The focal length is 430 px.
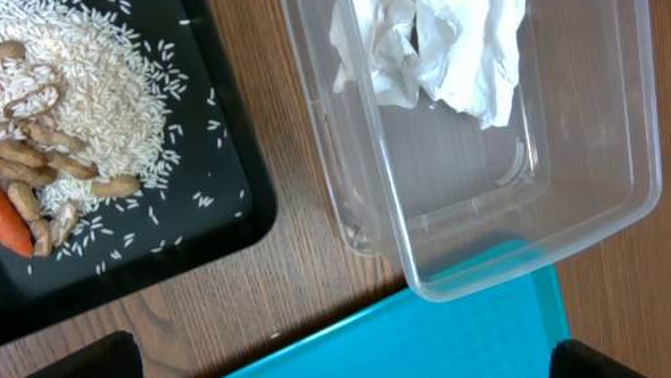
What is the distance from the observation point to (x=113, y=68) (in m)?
0.26

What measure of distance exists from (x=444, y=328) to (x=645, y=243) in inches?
9.35

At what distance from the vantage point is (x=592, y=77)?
29.0 cm

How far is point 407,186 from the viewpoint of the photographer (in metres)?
0.33

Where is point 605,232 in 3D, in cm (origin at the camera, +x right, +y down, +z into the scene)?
(16.5, 2.7, 25.7)

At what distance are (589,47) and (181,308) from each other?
0.32 metres

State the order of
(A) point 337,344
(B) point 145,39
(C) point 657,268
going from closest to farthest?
(B) point 145,39 → (A) point 337,344 → (C) point 657,268

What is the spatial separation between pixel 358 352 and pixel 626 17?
28.8cm

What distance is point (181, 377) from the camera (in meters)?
0.29

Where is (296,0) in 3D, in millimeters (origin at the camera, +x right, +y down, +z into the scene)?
(-26, -124, 288)

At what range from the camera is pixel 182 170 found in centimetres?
27.7

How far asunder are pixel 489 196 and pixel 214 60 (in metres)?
0.23

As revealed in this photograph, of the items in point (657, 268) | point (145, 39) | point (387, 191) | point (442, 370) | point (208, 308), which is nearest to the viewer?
point (387, 191)

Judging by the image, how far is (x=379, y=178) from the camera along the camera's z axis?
224mm

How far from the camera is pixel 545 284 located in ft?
1.21

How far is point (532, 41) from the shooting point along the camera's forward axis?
13.13 inches

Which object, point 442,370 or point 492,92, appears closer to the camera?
point 492,92

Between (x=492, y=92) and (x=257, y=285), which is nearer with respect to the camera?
(x=492, y=92)

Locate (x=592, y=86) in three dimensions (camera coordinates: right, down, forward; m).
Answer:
(0.176, -0.070, 0.291)

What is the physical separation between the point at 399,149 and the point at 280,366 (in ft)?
0.59

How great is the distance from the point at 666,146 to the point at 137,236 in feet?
1.57

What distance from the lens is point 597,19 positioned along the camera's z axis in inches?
10.87

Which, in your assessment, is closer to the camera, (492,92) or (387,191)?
(387,191)
